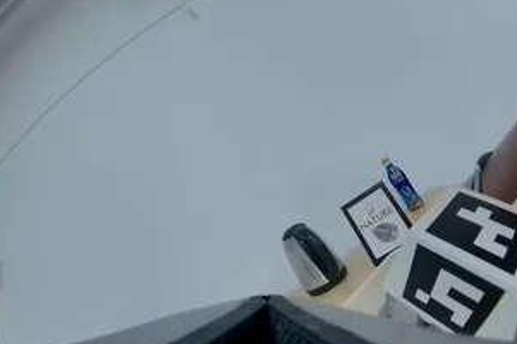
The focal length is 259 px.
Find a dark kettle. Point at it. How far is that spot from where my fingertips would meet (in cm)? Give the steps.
Where the fingertips would meet: pixel (273, 290), depth ≈ 11.0 cm
Dark kettle: pixel (310, 260), depth ≈ 74.1 cm
Forward = object depth − fingertip depth = 74.1 − 11.0 = 63.1 cm
Right of the fingertips ≈ 15.2 cm
Down from the fingertips ≈ 21.2 cm
Distance = √(forward² + right² + down²) = √(63.1² + 15.2² + 21.2²) = 68.3 cm
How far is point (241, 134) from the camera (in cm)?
101.3
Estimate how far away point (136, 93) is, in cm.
107.1
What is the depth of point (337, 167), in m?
0.965
